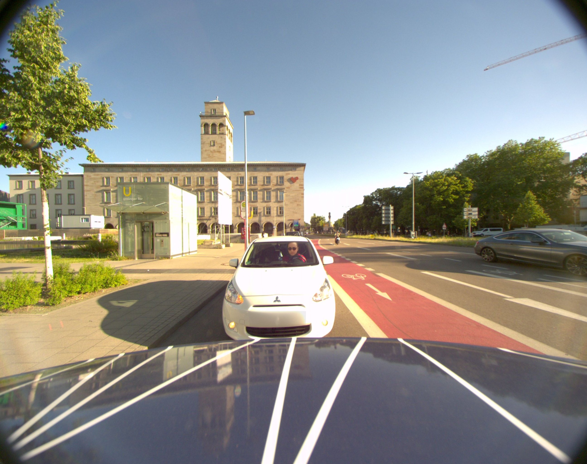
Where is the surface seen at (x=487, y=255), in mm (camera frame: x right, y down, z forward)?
(8178, 912, 8754)

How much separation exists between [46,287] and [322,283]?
7502mm

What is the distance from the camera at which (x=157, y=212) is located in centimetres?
1106

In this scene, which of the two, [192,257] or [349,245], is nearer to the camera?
[192,257]

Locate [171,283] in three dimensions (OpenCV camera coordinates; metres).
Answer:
(-3.95, 1.56, 6.60)

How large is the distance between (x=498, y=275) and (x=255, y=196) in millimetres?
59005

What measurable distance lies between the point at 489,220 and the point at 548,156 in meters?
27.5

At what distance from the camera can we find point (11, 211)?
4607cm

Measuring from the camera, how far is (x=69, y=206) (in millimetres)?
58342

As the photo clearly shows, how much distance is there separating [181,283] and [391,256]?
11081 mm

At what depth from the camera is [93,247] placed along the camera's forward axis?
43.9ft

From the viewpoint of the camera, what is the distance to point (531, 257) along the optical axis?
23.4ft

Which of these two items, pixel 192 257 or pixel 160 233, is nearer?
pixel 160 233

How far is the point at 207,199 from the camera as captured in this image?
55.6 meters

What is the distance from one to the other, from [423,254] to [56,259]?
21.4 metres

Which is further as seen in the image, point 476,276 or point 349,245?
point 349,245

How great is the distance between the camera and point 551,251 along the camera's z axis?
261 inches

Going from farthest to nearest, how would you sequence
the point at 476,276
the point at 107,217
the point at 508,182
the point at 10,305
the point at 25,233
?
the point at 107,217
the point at 508,182
the point at 25,233
the point at 476,276
the point at 10,305

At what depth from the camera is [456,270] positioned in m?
8.09

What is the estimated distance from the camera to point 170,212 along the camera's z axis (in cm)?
1141

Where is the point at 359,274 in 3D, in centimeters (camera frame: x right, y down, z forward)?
(250, 153, 798)

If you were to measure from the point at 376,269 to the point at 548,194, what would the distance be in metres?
72.3

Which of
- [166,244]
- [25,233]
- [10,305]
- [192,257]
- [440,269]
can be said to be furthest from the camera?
[25,233]
